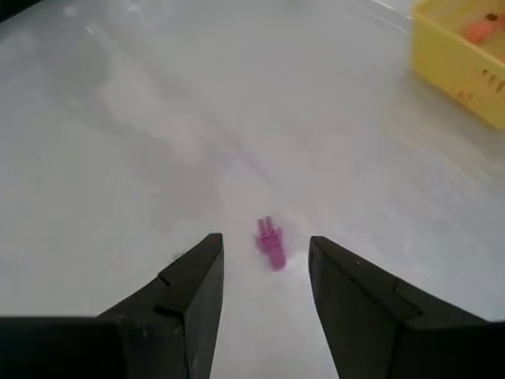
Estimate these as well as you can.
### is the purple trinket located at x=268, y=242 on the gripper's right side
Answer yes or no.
Yes.

